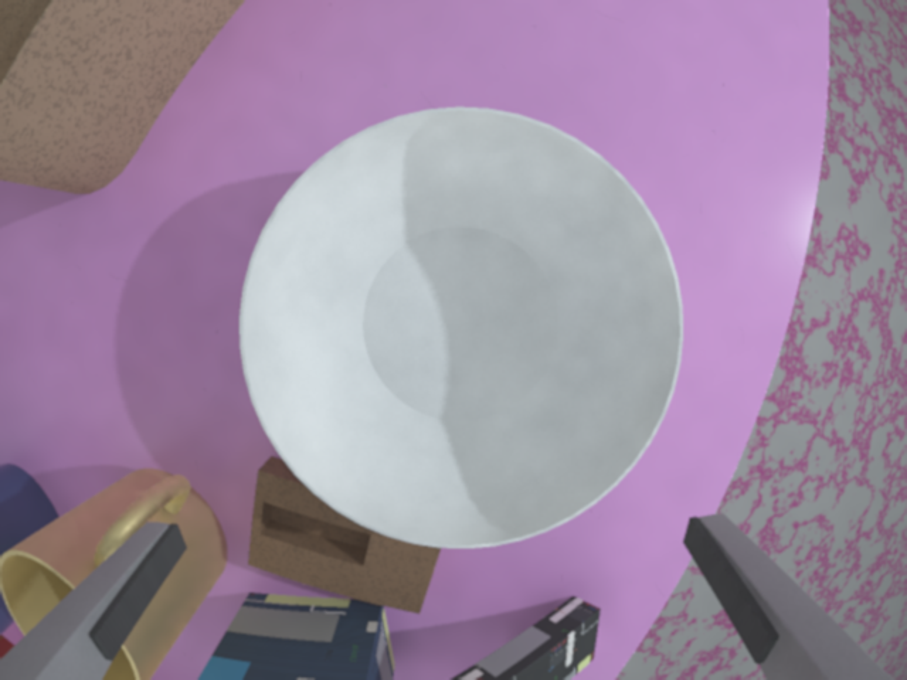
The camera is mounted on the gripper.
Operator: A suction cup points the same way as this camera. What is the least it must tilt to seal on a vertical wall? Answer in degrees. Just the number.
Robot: 83
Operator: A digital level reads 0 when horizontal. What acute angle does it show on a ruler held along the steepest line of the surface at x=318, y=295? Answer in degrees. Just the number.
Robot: 37
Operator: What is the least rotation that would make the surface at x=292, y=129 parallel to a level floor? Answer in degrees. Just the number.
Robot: 0
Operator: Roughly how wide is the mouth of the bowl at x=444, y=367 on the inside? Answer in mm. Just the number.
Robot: 163
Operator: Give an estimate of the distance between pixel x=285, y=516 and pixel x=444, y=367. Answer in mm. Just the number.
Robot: 117
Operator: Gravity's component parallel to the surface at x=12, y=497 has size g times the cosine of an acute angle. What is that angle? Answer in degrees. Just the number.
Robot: 3
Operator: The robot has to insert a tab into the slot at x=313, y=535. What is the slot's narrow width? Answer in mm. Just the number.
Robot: 20
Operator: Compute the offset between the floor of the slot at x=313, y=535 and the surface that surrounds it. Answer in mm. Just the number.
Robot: 16
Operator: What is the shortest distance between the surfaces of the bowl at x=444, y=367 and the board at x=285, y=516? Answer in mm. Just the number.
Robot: 15
